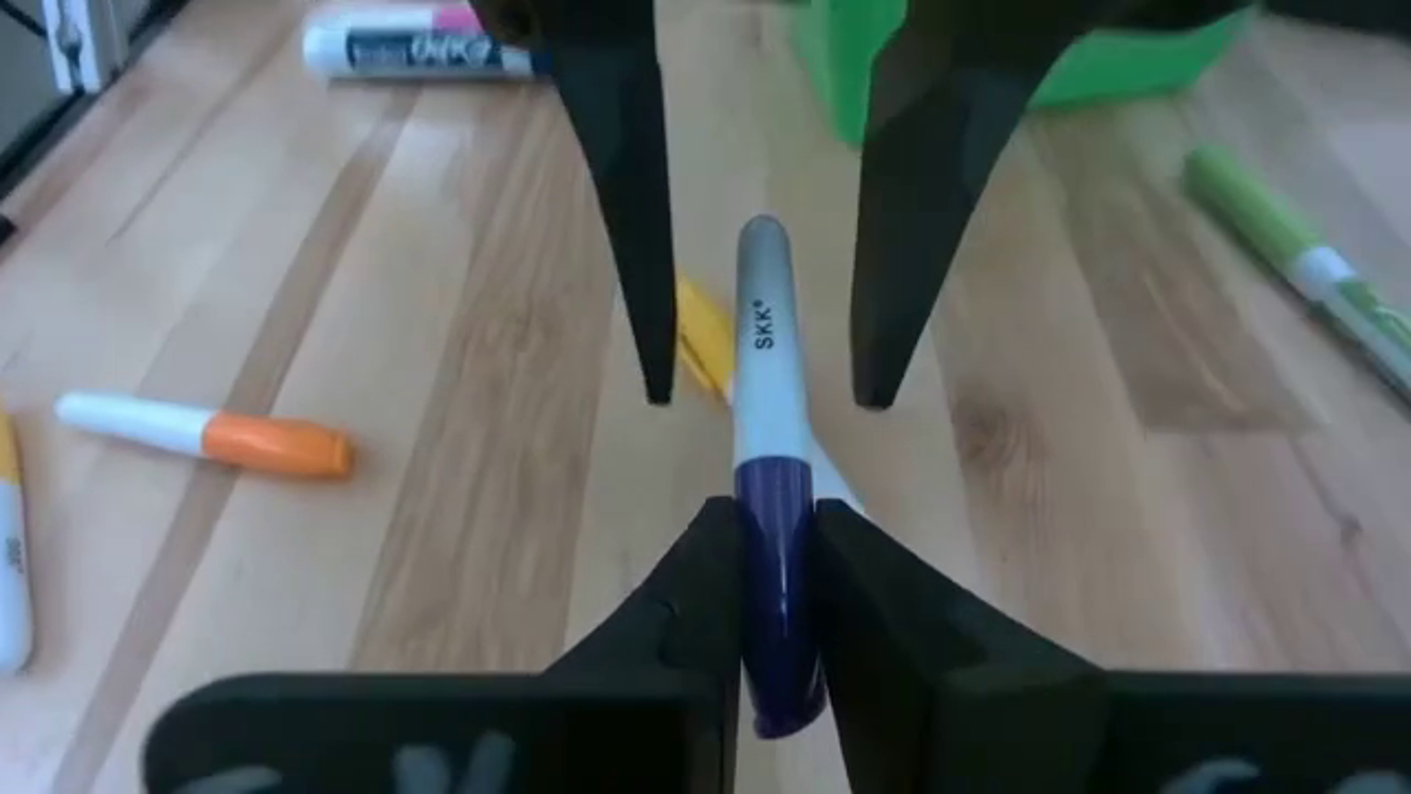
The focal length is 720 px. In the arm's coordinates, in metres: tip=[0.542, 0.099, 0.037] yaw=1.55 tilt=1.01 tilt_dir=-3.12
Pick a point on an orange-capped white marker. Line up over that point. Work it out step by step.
Orange-capped white marker: pixel (272, 444)
Spot straight below the gripper: (776, 521)
Gap right in the picture ≈ -0.117 m
Gap up in the picture ≈ 0.044 m
Picture right, in the arm's axes = (cos(yaw), sin(yaw)) = (cos(1.55), sin(1.55)) = (0.021, 1.000)
Picture up, in the arm's axes = (-sin(yaw), cos(yaw)) = (-1.000, 0.021)
Move = gap right · picture right + gap up · picture up = -0.117 · (0.021, 1.000) + 0.044 · (-1.000, 0.021) = (-0.046, -0.116) m
Goal = tip + move = (0.542, 0.099) + (-0.046, -0.116) = (0.496, -0.017) m
Length of the move = √((-0.046)² + (-0.116)²) = 0.125 m
Lined up before the move (within 0.02 m)? 0.125 ≥ 0.02, so no
